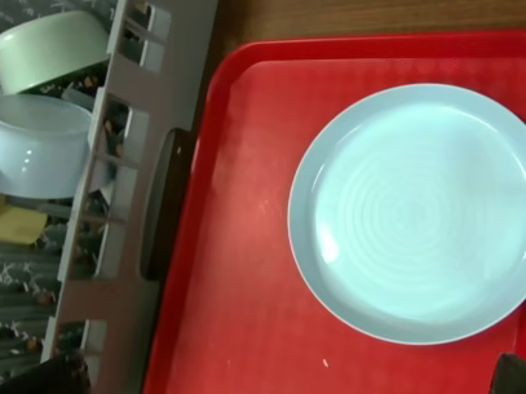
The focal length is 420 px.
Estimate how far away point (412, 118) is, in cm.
31.6
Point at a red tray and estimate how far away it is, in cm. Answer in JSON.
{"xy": [272, 380], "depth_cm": 34.1}
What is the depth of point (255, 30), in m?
0.399
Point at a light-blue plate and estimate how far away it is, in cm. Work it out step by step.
Pixel: (424, 207)
Edges: (329, 309), (519, 119)
Size in pixels = sqrt((519 - 329)^2 + (309 - 119)^2) = 269 px
Real size ≈ 18.6 cm
Depth = focal length * real size / size in pixels = 420 * 18.6 / 269 = 29.0 cm
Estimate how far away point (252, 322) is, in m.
0.356
